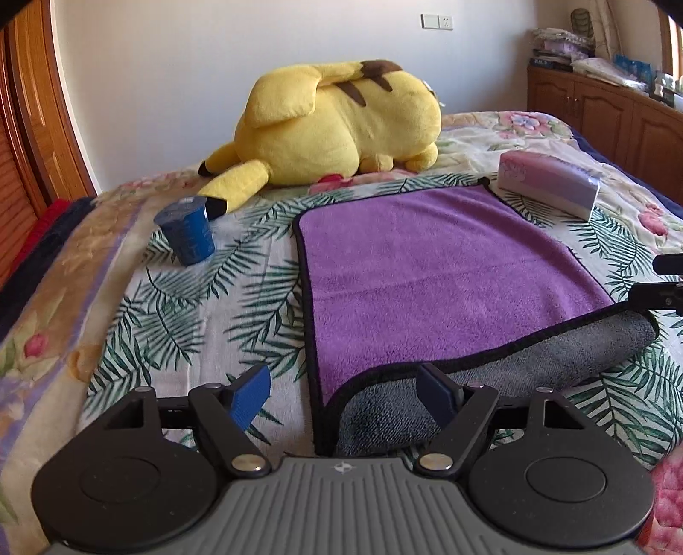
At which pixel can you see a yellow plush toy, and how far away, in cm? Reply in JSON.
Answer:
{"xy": [337, 124], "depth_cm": 46.8}

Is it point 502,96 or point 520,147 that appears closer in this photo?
point 520,147

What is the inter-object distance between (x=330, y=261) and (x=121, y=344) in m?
0.222

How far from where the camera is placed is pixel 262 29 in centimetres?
99.1

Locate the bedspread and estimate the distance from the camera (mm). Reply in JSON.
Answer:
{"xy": [192, 320], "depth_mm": 265}

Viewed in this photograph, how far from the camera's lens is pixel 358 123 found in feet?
1.573

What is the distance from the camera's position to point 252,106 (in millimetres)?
405

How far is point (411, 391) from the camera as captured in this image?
6.50 inches

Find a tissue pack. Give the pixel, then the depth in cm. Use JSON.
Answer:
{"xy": [551, 186], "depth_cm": 34.6}

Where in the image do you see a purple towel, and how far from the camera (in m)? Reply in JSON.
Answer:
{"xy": [440, 269], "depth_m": 0.275}

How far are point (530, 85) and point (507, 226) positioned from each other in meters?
1.684

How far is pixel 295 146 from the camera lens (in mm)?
454

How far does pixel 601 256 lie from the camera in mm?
274

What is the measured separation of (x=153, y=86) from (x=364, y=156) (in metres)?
1.279

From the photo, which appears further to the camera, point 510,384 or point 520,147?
point 520,147

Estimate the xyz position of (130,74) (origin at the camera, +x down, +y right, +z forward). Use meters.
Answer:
(-1.024, -0.998, 0.949)

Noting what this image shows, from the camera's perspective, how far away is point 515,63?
120.1cm

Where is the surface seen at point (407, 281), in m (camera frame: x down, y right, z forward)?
(-0.012, 0.053, 0.267)

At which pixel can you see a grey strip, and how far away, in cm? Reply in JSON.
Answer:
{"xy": [514, 371], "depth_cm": 17.9}

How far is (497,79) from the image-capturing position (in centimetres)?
126.8

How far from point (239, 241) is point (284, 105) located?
0.229m

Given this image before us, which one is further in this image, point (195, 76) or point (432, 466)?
point (195, 76)

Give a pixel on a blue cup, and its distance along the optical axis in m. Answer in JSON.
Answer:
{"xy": [188, 233], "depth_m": 0.310}
